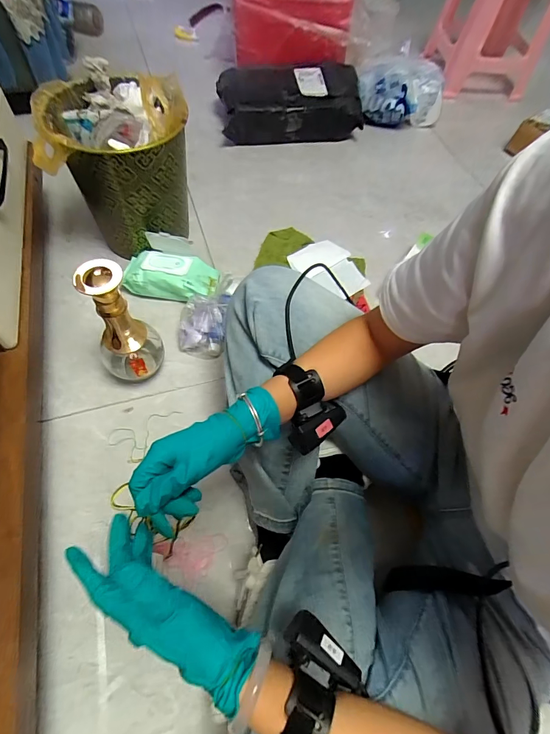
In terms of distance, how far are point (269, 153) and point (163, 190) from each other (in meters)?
0.49

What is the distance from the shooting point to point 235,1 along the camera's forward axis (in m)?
1.06

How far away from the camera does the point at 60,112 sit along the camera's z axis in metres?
0.67

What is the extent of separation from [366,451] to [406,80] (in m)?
1.12

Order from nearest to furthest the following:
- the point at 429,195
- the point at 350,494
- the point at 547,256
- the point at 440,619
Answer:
the point at 547,256 < the point at 440,619 < the point at 350,494 < the point at 429,195

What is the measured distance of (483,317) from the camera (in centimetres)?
29.3

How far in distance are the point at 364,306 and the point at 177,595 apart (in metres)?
0.65

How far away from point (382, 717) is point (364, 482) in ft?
0.89

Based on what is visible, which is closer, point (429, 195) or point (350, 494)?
point (350, 494)

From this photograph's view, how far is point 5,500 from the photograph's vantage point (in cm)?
42.0

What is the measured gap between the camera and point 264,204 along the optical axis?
93.1 cm

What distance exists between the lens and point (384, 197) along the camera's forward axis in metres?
1.01

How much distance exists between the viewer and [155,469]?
330 millimetres

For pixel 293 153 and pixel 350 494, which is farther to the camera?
pixel 293 153

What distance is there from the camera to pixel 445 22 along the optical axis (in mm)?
1272

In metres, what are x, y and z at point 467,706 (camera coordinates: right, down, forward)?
(0.175, 0.311, 0.328)

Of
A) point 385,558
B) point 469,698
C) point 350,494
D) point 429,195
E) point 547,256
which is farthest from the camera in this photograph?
point 429,195

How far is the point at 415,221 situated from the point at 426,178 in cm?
21.7

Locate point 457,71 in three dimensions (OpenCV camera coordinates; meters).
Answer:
(0.580, -0.941, 1.224)

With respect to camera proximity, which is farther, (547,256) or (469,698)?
(469,698)

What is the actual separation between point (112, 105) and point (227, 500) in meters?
0.75

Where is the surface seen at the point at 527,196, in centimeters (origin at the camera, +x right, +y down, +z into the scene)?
(16.1, -10.8, 24.3)

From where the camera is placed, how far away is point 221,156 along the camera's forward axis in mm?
1017
